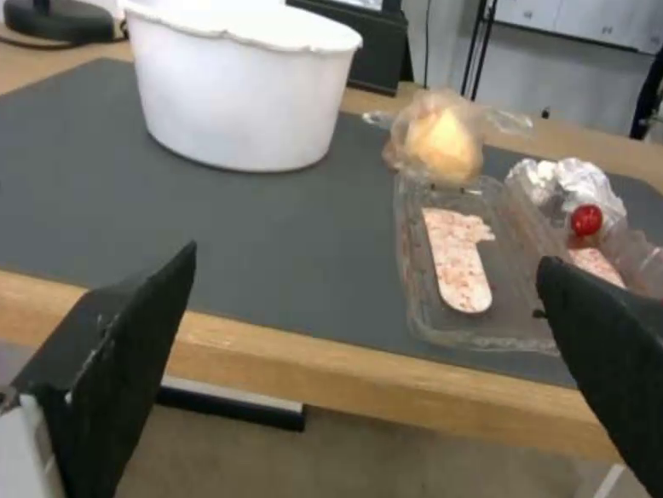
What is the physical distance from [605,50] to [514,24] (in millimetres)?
695

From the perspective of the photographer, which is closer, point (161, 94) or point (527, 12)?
point (161, 94)

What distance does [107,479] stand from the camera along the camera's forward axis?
8.1 cm

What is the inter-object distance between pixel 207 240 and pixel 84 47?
488 mm

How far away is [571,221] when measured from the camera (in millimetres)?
395

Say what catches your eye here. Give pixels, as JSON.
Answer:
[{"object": "knotted clear bag", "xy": [435, 137]}, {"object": "clear clamshell tray", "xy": [469, 266]}]

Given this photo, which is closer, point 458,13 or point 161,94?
point 161,94

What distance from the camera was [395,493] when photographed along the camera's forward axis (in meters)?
1.096

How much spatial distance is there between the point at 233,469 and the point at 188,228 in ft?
2.970

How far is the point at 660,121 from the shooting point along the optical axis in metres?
1.909

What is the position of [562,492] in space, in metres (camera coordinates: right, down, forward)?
(0.676, 0.533, 1.184)

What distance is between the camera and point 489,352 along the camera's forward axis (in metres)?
0.264

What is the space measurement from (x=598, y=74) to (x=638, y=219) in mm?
2983

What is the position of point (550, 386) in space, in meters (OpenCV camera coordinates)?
(0.133, 0.063, 0.249)

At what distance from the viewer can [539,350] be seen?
272 mm

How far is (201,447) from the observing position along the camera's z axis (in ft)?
3.646

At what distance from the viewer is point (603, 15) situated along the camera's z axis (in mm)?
2639

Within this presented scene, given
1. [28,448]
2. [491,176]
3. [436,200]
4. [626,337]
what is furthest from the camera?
[491,176]
